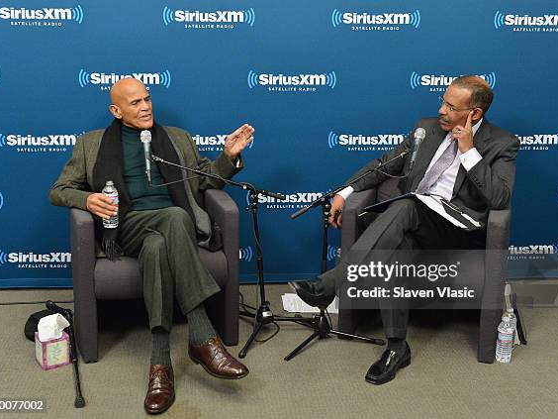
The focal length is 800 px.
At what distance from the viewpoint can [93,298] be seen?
338 centimetres

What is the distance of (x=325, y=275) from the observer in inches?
132

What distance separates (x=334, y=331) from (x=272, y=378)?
0.49 m

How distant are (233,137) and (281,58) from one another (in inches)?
26.8

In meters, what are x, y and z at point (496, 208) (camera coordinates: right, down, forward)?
(0.94, 0.00, 3.47)

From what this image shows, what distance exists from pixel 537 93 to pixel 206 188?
1904 millimetres

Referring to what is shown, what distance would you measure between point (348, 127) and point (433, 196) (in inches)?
35.0

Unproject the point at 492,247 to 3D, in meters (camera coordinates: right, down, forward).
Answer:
(0.90, 0.16, 3.39)

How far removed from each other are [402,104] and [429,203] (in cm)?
99

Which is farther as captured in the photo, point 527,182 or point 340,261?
point 527,182

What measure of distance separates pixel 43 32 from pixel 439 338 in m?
2.45

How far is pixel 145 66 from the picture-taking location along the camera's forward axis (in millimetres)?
4107

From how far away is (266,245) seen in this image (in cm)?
445

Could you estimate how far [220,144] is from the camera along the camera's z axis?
14.0 feet

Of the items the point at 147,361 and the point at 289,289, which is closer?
the point at 147,361

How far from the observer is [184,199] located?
3.68 meters

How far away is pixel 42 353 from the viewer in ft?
11.0

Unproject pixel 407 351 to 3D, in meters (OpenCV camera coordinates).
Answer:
(0.56, 0.61, 3.48)

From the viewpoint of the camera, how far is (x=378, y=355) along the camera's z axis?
357 cm

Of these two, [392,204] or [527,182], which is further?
[527,182]

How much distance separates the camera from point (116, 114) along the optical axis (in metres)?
3.74
